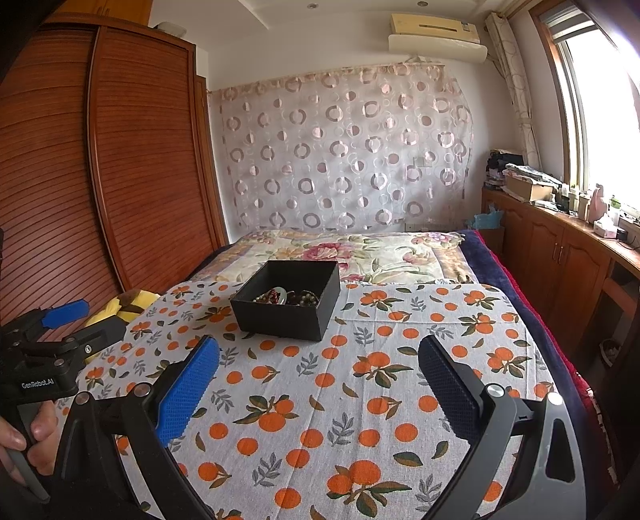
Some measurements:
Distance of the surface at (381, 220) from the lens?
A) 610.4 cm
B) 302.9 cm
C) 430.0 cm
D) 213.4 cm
D)
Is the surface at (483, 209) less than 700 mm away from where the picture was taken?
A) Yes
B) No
B)
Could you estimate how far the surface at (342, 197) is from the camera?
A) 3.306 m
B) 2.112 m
B)
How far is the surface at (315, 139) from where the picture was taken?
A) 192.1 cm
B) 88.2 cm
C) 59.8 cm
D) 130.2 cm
A)
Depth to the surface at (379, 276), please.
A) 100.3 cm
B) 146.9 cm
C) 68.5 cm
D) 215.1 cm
A)
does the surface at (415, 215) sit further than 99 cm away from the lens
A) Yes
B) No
A)
